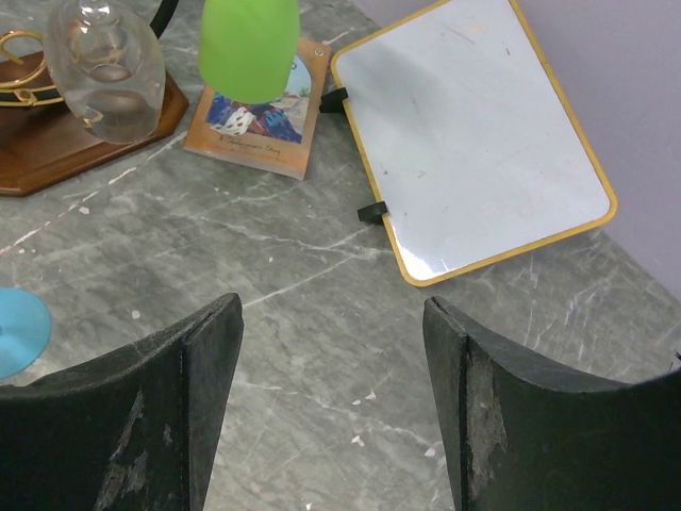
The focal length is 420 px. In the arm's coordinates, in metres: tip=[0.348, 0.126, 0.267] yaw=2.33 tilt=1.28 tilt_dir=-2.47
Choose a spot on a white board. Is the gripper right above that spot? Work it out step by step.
White board: at (483, 167)
Where the gripper would land: (268, 374)
Offset right in the image ≈ 0.192 m
Offset up in the image ≈ 0.200 m
Image right, in the arm's axes = (cos(yaw), sin(yaw)) = (cos(2.33), sin(2.33)) = (-0.688, 0.725)
Image up, in the arm's axes = (-sin(yaw), cos(yaw)) = (-0.725, -0.688)
Move = offset right × image right + offset up × image up = 0.192 × (-0.688, 0.725) + 0.200 × (-0.725, -0.688) = (-0.277, 0.002) m
Target = tip + move = (0.348, 0.126) + (-0.277, 0.002) = (0.071, 0.128) m
Length of the move = √((-0.277)² + 0.002²) = 0.277 m
Lined up (within 0.02 m)? 0.277 ≥ 0.02, so no
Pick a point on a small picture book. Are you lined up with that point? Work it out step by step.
Small picture book: at (263, 135)
Where the gripper would land: (268, 374)
Offset right in the image ≈ -0.026 m
Offset up in the image ≈ 0.250 m
Image right, in the arm's axes = (cos(yaw), sin(yaw)) = (cos(2.33), sin(2.33)) = (-0.688, 0.725)
Image up, in the arm's axes = (-sin(yaw), cos(yaw)) = (-0.725, -0.688)
Move = offset right × image right + offset up × image up = -0.026 × (-0.688, 0.725) + 0.250 × (-0.725, -0.688) = (-0.163, -0.191) m
Target = tip + move = (0.348, 0.126) + (-0.163, -0.191) = (0.185, -0.065) m
Length of the move = √((-0.163)² + (-0.191)²) = 0.251 m
Lined up (within 0.02 m)? 0.251 ≥ 0.02, so no
